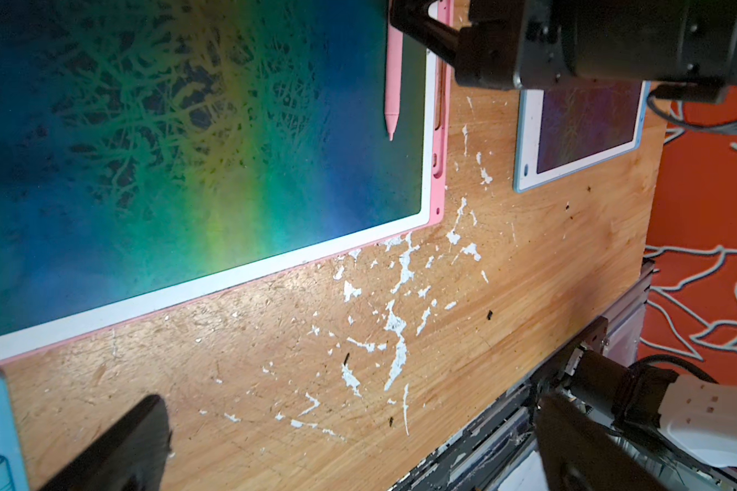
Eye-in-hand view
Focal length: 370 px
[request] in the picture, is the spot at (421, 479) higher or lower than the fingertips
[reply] lower
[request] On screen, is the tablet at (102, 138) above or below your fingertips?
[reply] above
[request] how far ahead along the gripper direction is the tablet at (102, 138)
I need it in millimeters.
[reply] 78 mm
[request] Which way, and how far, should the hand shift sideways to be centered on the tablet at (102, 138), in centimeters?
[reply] 9.8 cm to the left
